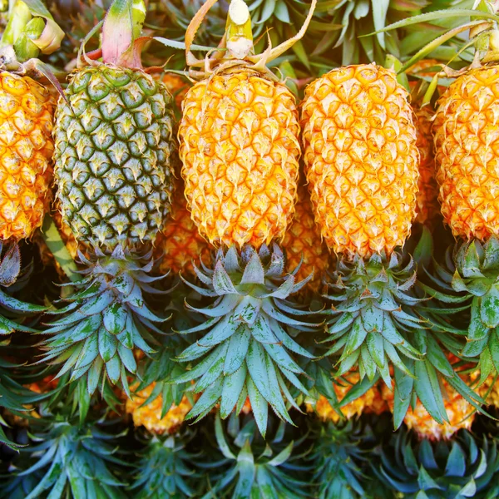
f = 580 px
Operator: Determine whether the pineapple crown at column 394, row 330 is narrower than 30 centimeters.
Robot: Yes
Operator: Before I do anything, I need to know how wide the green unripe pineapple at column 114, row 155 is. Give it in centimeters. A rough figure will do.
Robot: 10 centimeters
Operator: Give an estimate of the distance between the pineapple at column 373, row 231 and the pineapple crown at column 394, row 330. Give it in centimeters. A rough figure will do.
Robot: 8 centimeters
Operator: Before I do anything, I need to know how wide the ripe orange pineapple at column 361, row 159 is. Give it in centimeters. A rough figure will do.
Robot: 9 centimeters
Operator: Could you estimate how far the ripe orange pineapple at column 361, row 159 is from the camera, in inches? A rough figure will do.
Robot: 19 inches
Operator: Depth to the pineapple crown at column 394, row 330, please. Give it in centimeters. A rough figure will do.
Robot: 47 centimeters
